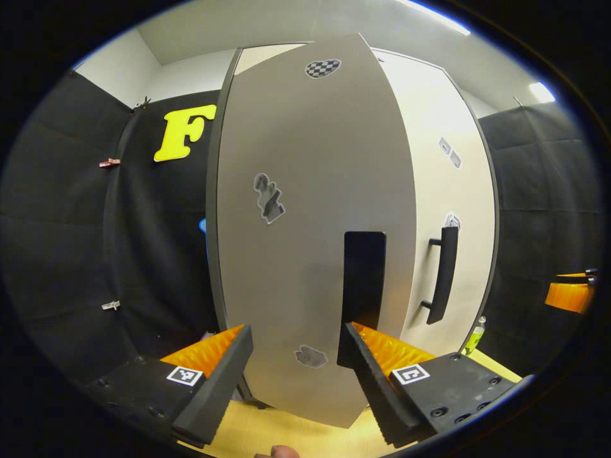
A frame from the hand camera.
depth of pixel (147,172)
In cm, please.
roughly 65.1 cm
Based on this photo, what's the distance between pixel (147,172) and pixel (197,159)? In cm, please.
roughly 24.9 cm
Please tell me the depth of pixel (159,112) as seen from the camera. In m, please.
roughly 0.639 m
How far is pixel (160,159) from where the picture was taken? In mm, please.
roughly 665 mm
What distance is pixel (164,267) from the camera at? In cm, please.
roughly 68.8 cm
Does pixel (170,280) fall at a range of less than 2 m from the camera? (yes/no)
yes
